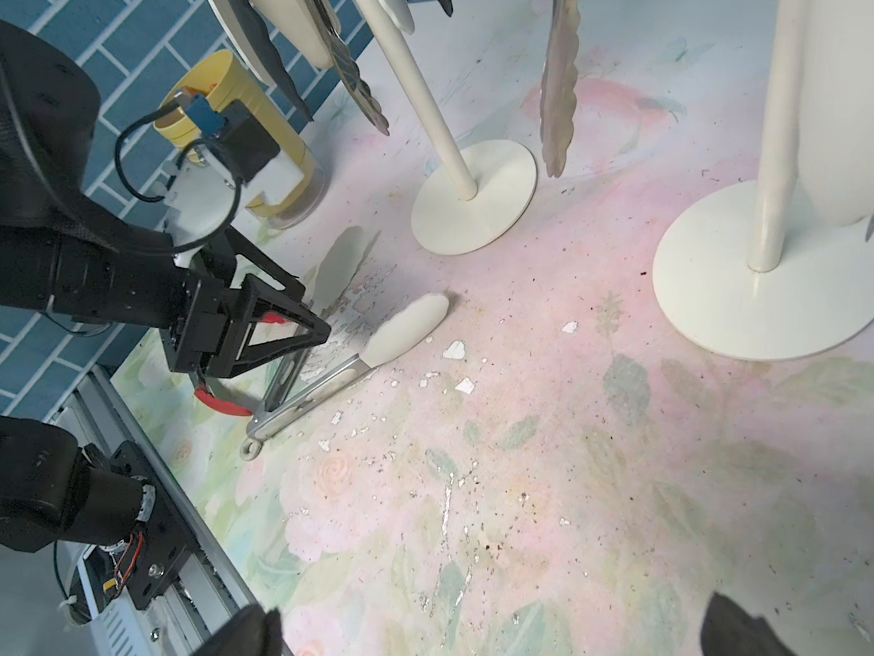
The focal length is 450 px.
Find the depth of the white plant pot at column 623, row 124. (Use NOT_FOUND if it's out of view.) NOT_FOUND
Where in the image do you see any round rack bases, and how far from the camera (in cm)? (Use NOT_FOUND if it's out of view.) column 474, row 205, 45.6cm
